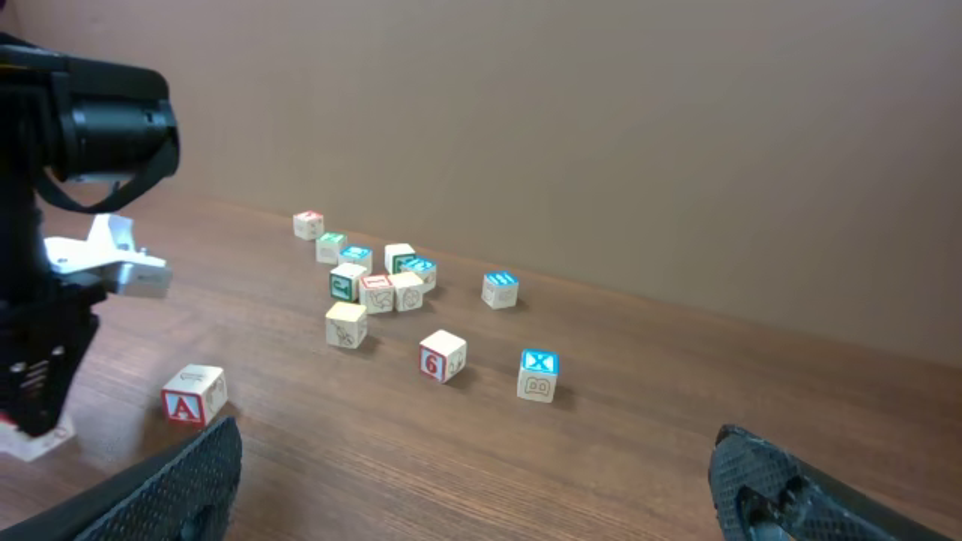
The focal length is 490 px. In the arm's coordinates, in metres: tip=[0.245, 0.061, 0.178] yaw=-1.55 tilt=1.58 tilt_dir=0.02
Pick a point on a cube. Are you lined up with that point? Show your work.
Cube: pixel (442, 346)
Going straight down, the gripper lands: below the image
Gap right in the image ≈ -0.012 m
Gap up in the image ≈ 0.278 m
Image right, in the arm's axes = (cos(yaw), sin(yaw)) = (cos(-1.55), sin(-1.55)) = (0.021, -1.000)
Image up, in the arm's axes = (-sin(yaw), cos(yaw)) = (1.000, 0.021)
Move = gap right · image right + gap up · image up = -0.012 · (0.021, -1.000) + 0.278 · (1.000, 0.021) = (0.278, 0.018) m
Goal = tip + move = (0.245, 0.061) + (0.278, 0.018) = (0.523, 0.079) m
Length of the move = √(0.278² + 0.018²) = 0.279 m
Lined up (within 0.02 m)? 0.279 ≥ 0.02, so no
